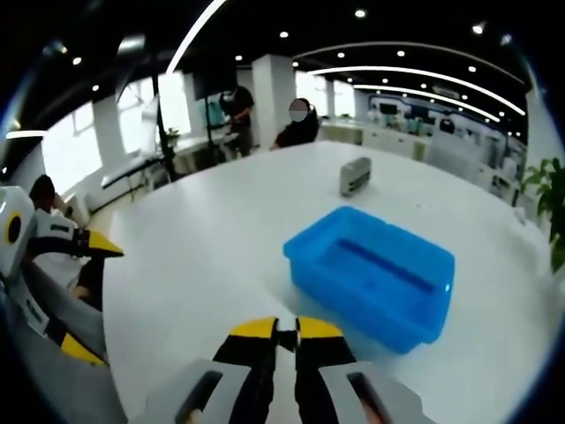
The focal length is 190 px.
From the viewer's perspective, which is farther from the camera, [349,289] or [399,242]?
[399,242]

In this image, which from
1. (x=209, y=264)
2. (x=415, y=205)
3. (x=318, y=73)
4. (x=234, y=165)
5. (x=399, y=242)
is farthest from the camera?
(x=318, y=73)

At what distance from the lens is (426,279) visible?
179 millimetres

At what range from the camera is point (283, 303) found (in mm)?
190

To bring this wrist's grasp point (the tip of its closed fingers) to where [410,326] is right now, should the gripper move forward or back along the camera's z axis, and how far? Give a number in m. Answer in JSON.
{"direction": "back", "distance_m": 0.024}

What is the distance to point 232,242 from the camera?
0.284m

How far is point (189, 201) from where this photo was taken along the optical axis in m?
0.426

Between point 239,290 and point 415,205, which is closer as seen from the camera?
point 239,290

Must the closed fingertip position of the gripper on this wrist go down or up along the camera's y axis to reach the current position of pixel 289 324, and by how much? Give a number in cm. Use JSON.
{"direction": "down", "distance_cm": 3.6}

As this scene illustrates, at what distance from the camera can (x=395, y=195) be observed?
0.391 meters

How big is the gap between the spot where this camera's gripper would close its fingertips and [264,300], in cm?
7.6

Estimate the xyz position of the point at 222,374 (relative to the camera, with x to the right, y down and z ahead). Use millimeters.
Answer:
(-21, 51, 46)

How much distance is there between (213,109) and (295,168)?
4.505 ft

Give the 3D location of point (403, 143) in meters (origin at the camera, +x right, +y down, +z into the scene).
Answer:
(1.496, -1.040, 1.865)

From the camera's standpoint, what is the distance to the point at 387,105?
3641 millimetres

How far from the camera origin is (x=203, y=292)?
0.203 meters

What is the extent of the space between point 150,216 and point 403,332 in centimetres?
52.2

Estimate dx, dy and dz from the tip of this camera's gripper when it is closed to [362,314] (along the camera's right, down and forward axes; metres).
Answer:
(0.064, 0.017, 0.017)

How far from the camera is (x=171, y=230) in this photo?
0.324m

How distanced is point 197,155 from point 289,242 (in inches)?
106.67

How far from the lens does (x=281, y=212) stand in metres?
0.350

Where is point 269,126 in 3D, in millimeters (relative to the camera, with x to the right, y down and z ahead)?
(-323, -2103, 3589)

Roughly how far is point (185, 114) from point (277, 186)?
13.447 ft

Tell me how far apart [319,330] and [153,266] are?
27.6 cm

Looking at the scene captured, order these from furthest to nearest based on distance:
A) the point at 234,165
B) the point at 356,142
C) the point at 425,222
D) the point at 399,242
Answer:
the point at 356,142 > the point at 234,165 > the point at 425,222 > the point at 399,242

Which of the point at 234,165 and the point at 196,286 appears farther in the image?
the point at 234,165

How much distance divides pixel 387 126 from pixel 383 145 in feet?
9.397
